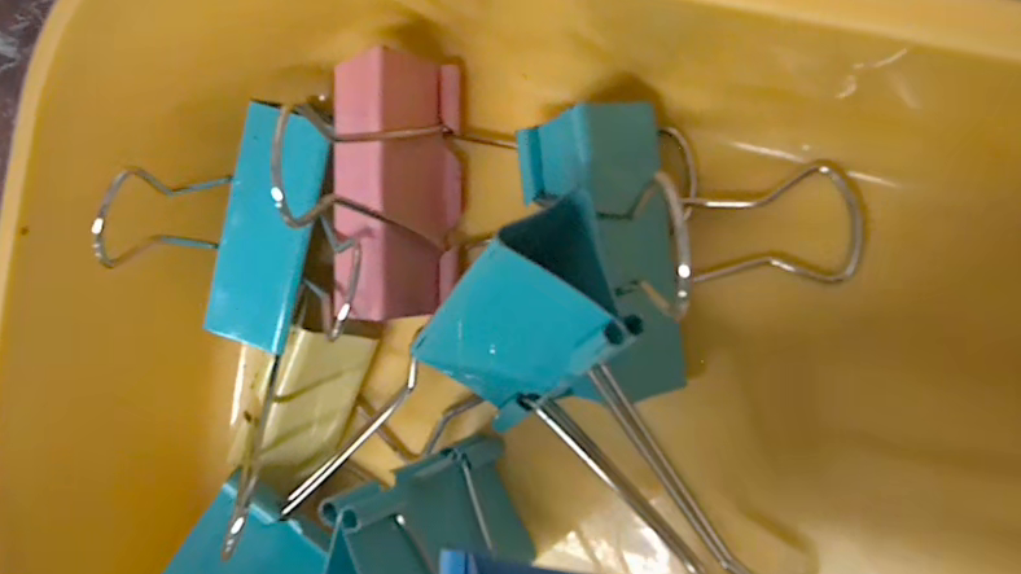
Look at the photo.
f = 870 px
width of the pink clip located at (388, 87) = 2.8 cm
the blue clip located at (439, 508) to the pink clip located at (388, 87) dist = 7.6 cm
